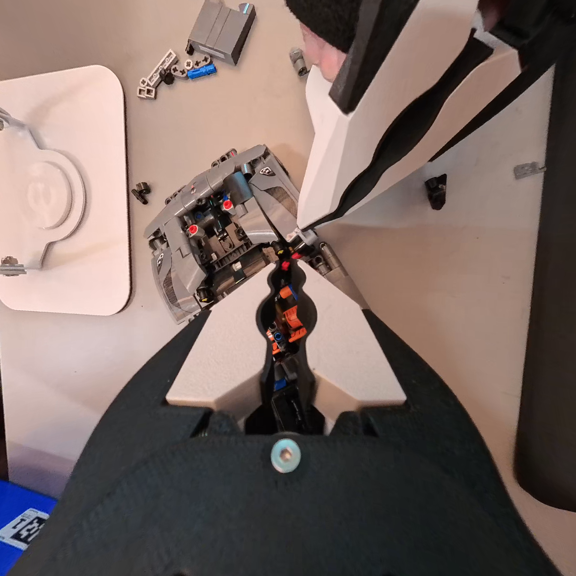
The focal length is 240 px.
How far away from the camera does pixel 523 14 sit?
78mm

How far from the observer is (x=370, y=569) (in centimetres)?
3.6

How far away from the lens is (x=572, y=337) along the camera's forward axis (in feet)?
0.491

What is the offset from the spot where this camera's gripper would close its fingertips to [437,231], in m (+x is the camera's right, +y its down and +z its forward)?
(0.109, -0.026, 0.025)

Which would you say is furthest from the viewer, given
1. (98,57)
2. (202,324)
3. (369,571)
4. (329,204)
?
(98,57)

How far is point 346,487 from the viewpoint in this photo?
0.147 ft

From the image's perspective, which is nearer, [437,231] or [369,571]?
[369,571]

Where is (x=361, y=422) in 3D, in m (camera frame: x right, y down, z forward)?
(0.018, 0.033, 0.059)

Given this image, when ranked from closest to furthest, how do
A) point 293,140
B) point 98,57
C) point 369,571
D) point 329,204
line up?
point 369,571 < point 329,204 < point 293,140 < point 98,57

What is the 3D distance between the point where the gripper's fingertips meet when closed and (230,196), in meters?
0.058

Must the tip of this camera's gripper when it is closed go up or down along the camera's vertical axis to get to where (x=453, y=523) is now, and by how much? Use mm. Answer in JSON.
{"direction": "down", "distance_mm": 55}

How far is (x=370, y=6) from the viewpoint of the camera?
0.204 feet

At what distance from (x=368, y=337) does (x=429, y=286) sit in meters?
0.127

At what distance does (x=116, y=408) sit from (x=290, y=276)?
0.298ft

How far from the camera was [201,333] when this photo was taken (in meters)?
0.084

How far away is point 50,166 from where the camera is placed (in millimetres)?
224

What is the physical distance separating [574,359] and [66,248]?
0.414 meters

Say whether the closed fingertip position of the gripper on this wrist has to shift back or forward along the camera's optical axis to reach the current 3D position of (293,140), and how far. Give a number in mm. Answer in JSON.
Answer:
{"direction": "forward", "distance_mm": 40}

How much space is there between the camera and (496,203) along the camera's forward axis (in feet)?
0.550

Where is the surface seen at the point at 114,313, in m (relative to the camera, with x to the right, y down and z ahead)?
(-0.170, 0.025, 0.236)

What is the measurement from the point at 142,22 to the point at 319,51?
0.221m

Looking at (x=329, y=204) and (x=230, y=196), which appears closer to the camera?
(x=329, y=204)

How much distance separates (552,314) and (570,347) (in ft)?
0.071

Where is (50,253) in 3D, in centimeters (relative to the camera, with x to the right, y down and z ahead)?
(-23.7, -3.5, 24.2)

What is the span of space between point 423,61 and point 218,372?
0.370 ft

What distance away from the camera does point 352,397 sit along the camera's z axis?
64 mm

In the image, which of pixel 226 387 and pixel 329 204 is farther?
pixel 329 204
